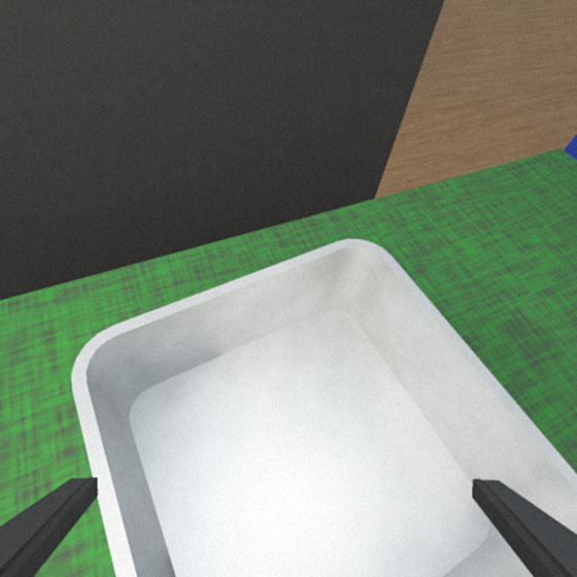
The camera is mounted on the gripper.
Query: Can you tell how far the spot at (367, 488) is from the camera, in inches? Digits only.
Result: 9.6
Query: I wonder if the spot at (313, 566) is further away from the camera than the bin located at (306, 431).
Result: No
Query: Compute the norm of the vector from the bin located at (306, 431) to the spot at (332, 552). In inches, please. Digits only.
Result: 2.8
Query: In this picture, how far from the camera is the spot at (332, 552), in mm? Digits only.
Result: 224
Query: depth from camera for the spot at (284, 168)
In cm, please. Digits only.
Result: 73.2
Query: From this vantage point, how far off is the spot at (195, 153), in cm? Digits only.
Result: 62.3
